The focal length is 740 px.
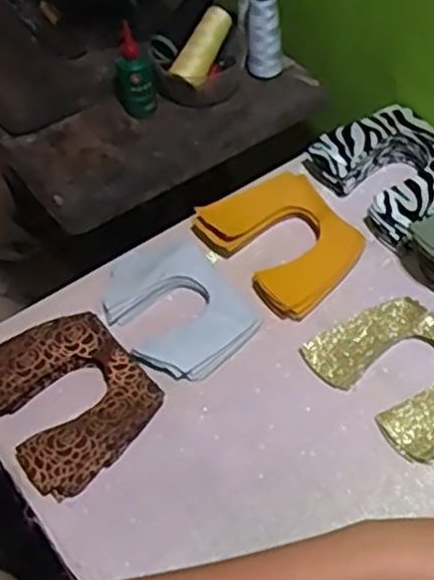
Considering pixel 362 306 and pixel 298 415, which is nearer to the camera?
pixel 298 415

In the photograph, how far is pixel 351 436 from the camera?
65.2cm

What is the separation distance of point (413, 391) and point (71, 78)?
2.045ft

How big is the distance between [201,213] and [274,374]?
0.664ft

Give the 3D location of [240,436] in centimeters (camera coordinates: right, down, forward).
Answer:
(2.3, 13.3, 66.4)

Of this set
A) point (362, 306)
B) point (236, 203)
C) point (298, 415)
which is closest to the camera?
point (298, 415)

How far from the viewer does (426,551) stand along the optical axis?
1.173 feet

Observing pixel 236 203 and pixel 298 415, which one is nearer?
pixel 298 415

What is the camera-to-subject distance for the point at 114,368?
704mm

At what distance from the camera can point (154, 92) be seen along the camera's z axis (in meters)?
0.948

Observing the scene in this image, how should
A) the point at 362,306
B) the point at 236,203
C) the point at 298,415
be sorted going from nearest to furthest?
the point at 298,415, the point at 362,306, the point at 236,203

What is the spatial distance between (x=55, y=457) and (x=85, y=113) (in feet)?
1.637

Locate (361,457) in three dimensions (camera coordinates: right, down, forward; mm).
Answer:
(129, 149, 637)

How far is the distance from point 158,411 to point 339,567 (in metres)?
0.353

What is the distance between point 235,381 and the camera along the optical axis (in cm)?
70.5

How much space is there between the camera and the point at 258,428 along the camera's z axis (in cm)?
66.7

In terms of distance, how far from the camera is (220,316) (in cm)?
74.3

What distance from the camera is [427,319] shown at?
711 mm

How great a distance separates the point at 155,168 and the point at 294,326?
1.024ft

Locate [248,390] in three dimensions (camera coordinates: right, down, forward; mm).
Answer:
(31, 95, 696)

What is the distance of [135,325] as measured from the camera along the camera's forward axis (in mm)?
755

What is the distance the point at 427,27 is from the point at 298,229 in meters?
0.276
